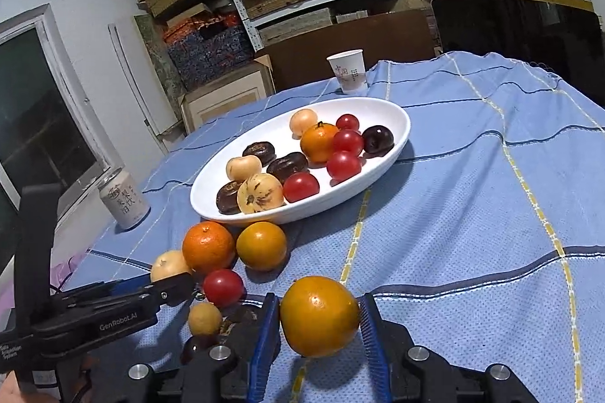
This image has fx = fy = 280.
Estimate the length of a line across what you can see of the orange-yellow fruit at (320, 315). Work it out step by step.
Physical span ≈ 3.8 cm
Opposite edges: (314, 275), (326, 356)
Span in pixels = sqrt((326 - 314)^2 + (356 - 275)^2) = 82 px
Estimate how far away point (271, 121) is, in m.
0.392
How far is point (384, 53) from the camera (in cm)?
111.9
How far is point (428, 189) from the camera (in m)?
0.224
